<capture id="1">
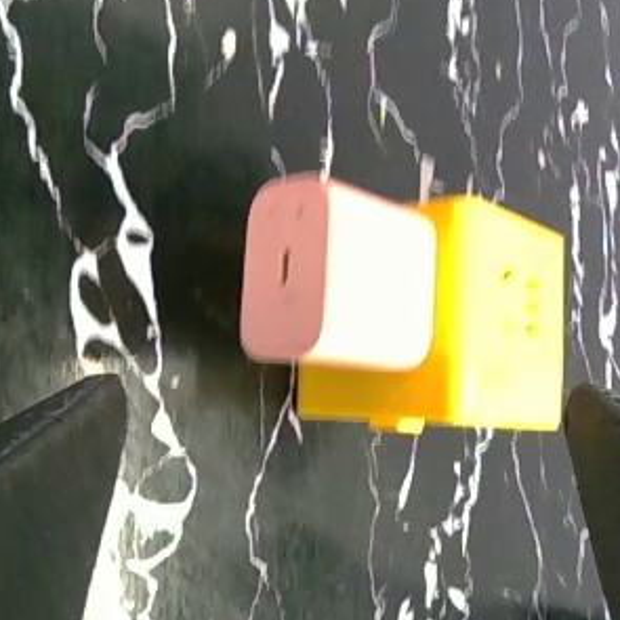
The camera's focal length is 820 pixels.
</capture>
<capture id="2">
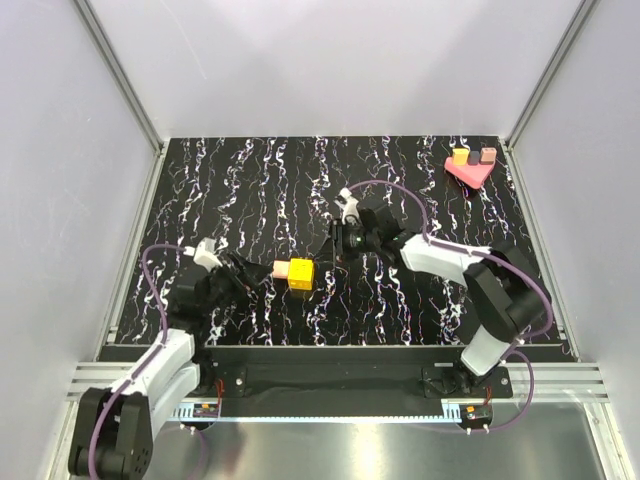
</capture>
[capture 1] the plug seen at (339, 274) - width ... 1.9in
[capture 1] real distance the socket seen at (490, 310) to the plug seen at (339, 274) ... 2.1in
